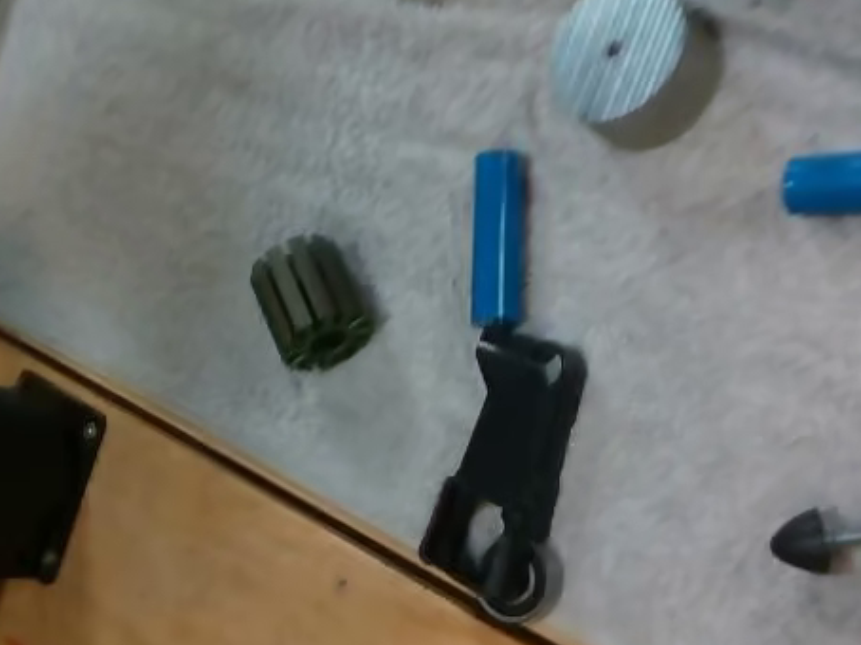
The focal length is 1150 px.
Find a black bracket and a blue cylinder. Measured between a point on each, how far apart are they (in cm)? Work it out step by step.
Black bracket: pixel (533, 376), depth ≈ 40.7 cm
Blue cylinder: pixel (499, 202), depth ≈ 42.1 cm
Difference across the image ≈ 6.5 cm
Depth difference = 42.1 - 40.7 = 1.4 cm
Distance = √(difference across the image² + depth difference²) = √(6.5² + 1.4²) = 6.6 cm
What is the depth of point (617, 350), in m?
0.398
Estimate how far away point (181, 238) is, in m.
0.556
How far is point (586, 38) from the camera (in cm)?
38.9
